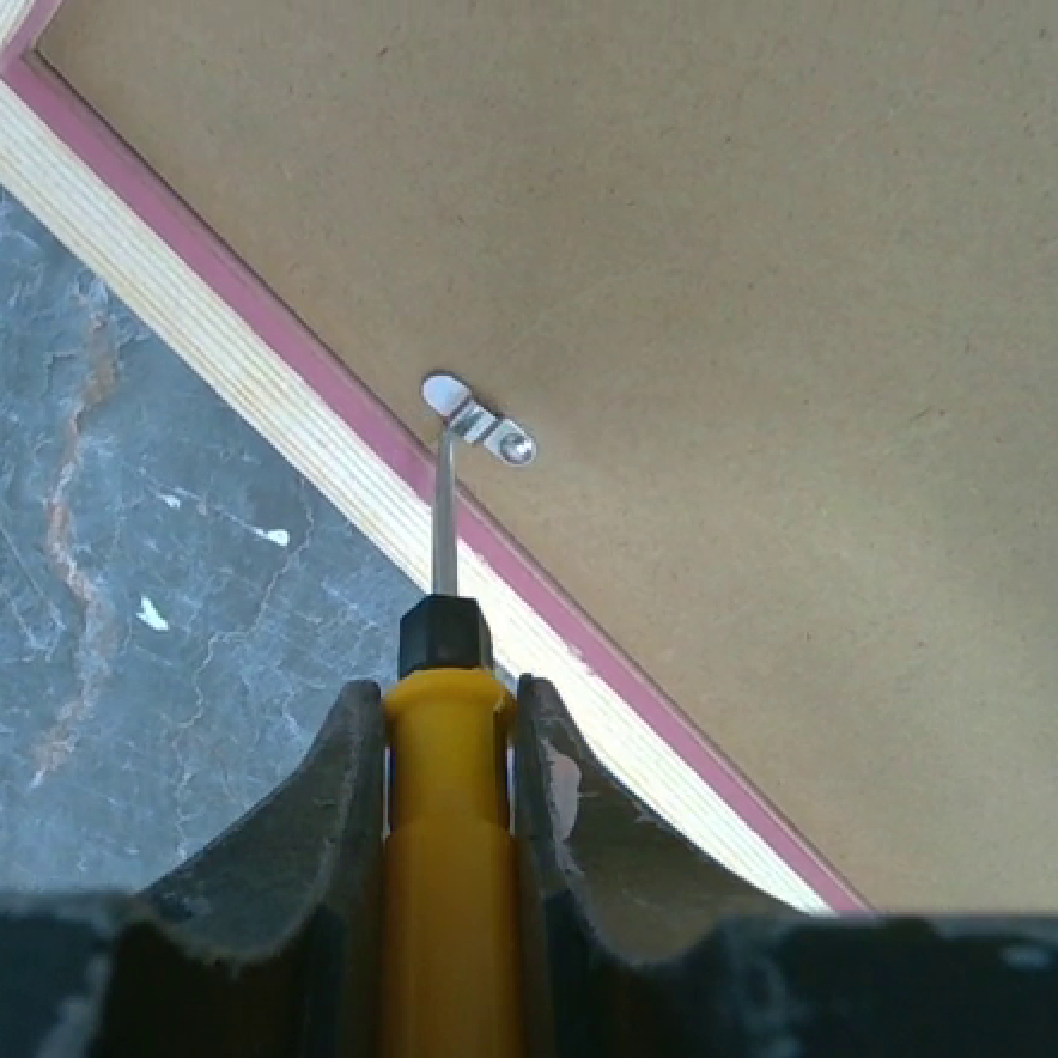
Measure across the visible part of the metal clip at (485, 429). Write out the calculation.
True span ≈ 2.4 cm
Endpoints: (423, 380), (529, 463)
Span in the image = √((529 − 423)² + (463 − 380)²) = 135 px
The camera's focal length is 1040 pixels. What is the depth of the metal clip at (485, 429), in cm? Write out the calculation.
Depth = focal length × true span ÷ span in the image = 1040 × 2.4 ÷ 135 = 18.5 cm
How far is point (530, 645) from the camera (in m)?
0.212
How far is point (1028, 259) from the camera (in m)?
0.146
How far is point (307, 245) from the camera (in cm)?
17.6
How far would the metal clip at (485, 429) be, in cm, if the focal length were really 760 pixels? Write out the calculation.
Depth = focal length × true span ÷ span in the image = 760 × 2.4 ÷ 135 = 13.5 cm
